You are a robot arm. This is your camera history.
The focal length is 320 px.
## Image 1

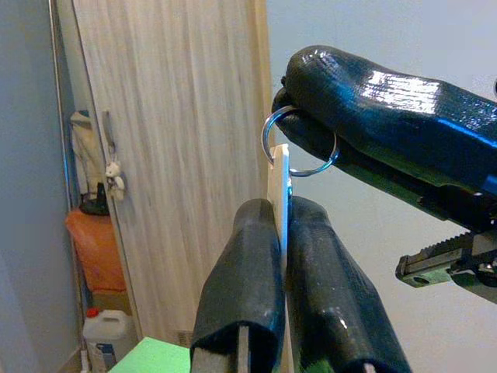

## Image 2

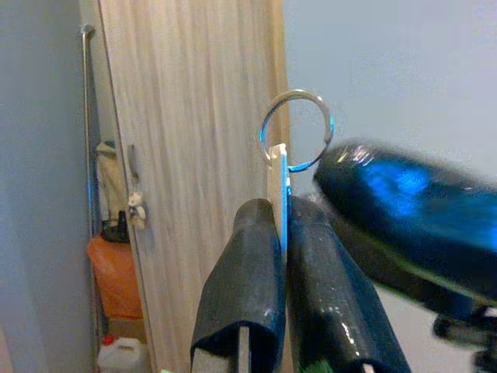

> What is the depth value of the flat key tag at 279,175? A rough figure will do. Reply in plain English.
The flat key tag at 279,175 lies at roughly 83 millimetres from the camera.
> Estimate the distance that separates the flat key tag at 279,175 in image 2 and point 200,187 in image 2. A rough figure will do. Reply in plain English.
The distance from the flat key tag at 279,175 in image 2 to point 200,187 in image 2 is 780 millimetres.
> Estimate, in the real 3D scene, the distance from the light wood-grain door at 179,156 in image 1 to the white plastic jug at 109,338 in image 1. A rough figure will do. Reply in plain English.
Between the light wood-grain door at 179,156 in image 1 and the white plastic jug at 109,338 in image 1, the distance is 633 millimetres.
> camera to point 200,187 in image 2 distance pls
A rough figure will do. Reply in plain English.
The distance between the lens and point 200,187 in image 2 is 850 millimetres.
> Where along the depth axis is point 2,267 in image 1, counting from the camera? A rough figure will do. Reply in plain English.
Along the camera's viewing axis, point 2,267 in image 1 is 848 millimetres out.
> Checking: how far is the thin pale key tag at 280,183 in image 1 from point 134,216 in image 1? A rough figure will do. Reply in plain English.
As the crow flies, the thin pale key tag at 280,183 in image 1 to point 134,216 in image 1 is 878 millimetres.
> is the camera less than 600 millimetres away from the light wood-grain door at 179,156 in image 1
no
